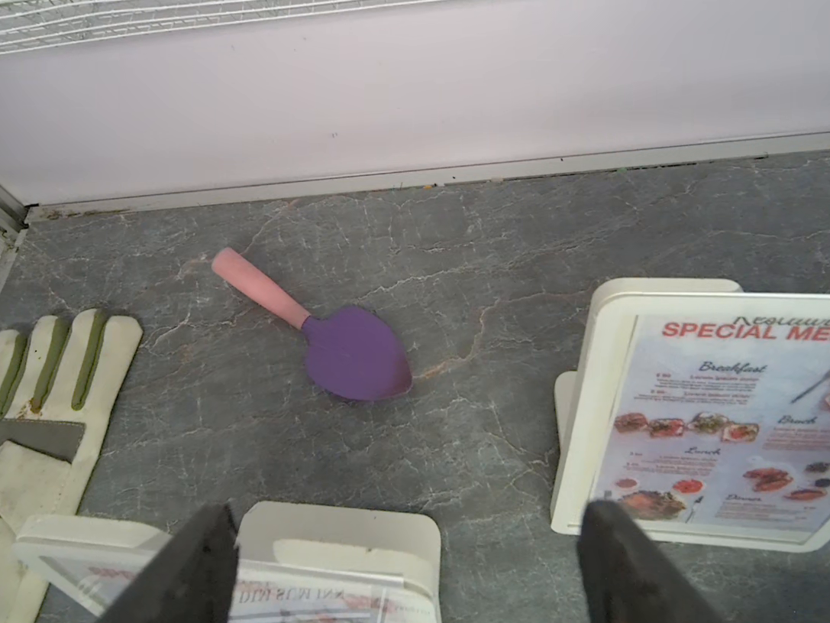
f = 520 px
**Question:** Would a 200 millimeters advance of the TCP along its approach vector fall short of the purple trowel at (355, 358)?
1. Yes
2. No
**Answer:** 1.

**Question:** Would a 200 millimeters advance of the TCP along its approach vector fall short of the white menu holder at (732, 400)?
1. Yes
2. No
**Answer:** 2.

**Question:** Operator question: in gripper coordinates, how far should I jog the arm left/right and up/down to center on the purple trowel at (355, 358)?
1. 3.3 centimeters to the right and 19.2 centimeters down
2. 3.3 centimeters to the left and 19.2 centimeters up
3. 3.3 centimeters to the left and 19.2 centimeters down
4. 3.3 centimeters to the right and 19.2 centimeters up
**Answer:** 3.

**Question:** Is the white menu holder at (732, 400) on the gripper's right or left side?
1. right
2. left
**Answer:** 1.

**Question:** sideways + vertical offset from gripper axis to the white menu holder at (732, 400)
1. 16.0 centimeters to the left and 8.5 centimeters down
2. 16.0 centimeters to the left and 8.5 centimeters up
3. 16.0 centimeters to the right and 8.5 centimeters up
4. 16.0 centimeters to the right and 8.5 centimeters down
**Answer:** 4.

